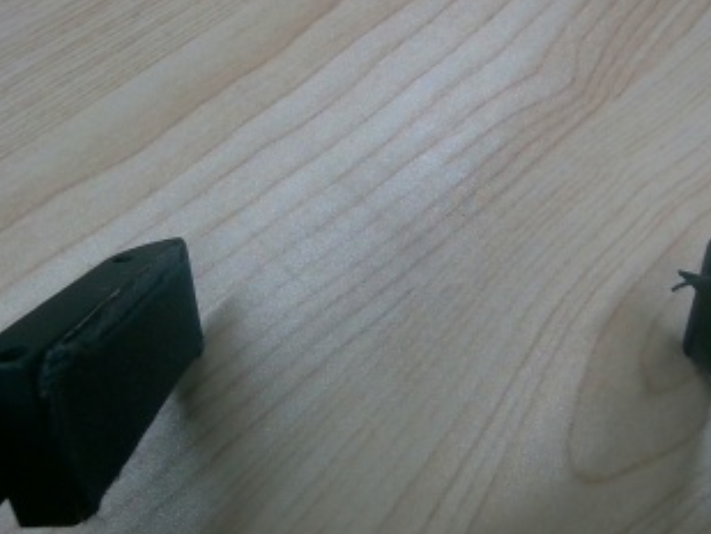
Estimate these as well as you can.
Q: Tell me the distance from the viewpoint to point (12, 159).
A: About 0.120 meters
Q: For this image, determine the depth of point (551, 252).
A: About 0.101 meters
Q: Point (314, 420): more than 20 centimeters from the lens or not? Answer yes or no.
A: No
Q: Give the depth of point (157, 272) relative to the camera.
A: About 0.078 meters
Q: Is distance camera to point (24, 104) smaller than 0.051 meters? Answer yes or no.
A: No
